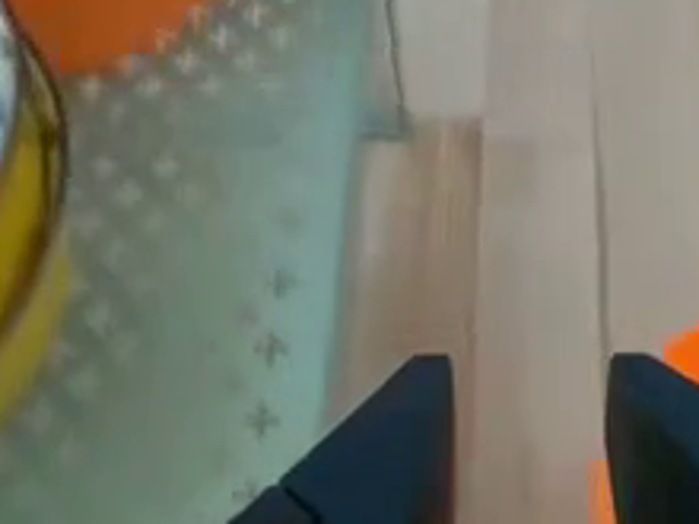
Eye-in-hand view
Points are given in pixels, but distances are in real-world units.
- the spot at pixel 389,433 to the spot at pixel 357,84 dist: 184 mm
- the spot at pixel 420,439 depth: 84 mm
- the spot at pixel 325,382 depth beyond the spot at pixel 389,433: 135 mm
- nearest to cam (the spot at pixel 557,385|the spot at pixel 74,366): the spot at pixel 74,366
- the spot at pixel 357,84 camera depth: 259 mm
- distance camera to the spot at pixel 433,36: 438 mm
